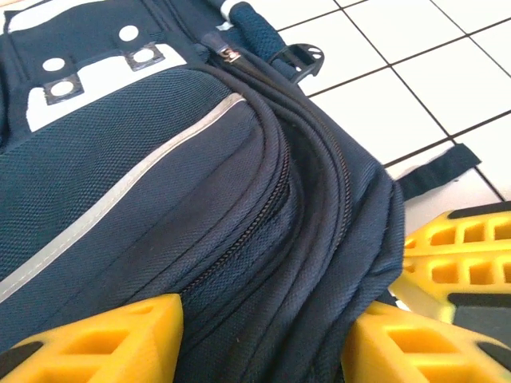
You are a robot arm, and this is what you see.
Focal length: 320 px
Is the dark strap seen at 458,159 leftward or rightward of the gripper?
Right.
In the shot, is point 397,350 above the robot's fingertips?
No.
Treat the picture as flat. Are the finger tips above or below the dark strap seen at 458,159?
Below.
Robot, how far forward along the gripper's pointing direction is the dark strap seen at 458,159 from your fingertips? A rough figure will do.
0.20 m.
